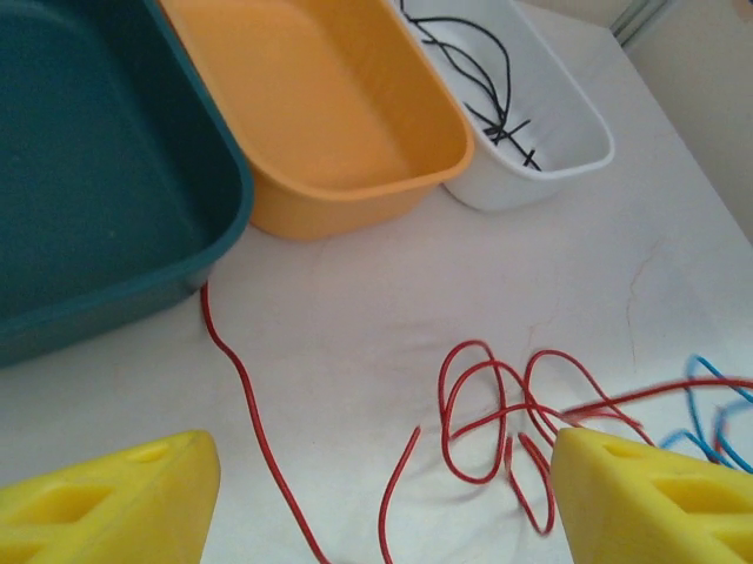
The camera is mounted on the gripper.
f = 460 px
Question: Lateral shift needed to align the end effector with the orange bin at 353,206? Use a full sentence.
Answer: The lateral move that lines the hand up with the orange bin at 353,206 is 16 millimetres to the left.

